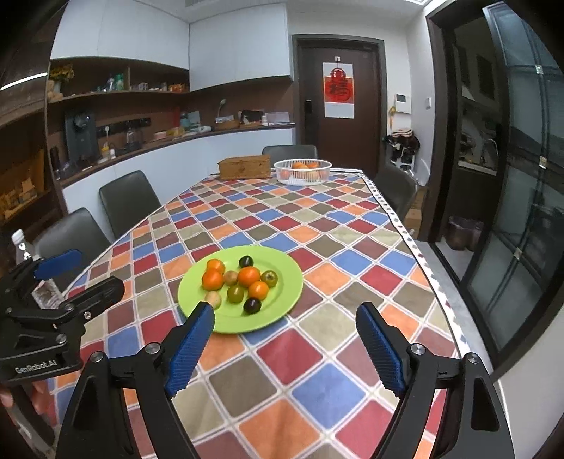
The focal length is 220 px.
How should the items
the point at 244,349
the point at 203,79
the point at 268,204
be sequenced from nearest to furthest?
the point at 244,349 < the point at 268,204 < the point at 203,79

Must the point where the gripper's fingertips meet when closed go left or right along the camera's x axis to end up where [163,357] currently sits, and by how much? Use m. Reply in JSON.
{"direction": "left", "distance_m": 0.050}

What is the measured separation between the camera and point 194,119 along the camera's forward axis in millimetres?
2025

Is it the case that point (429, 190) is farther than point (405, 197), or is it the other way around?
point (429, 190)

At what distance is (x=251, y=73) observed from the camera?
151.1 cm

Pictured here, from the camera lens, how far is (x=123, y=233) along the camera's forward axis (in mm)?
920

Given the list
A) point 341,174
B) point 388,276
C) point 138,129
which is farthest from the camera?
point 138,129

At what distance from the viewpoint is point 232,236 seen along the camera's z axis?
537 millimetres

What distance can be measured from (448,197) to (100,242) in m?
2.428

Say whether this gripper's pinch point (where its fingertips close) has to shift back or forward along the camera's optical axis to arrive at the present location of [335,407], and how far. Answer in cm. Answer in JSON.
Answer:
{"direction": "forward", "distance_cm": 6.2}

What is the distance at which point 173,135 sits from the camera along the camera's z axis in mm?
1775

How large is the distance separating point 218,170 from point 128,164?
1.092m

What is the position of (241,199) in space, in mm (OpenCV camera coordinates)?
(-160, -158, 771)

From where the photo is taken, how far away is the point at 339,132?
214.9 centimetres

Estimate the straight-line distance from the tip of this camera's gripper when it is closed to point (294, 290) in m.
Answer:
0.214

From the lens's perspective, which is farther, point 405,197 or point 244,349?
point 405,197

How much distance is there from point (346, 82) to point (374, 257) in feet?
7.528

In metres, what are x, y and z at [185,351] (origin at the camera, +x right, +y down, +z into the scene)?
(-0.043, 0.047, 0.078)

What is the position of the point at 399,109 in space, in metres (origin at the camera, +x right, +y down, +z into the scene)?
(1.181, -1.388, 1.715)

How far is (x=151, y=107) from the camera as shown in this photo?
1.489 meters

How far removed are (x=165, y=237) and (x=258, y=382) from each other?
488 millimetres

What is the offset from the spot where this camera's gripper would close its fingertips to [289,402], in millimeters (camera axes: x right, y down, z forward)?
(3, 146, 72)

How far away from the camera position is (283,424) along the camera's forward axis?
0.579ft

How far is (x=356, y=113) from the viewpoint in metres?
1.992

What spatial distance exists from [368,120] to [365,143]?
273 mm

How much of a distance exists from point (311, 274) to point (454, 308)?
4.378 feet

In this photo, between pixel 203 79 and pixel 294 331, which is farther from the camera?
pixel 203 79
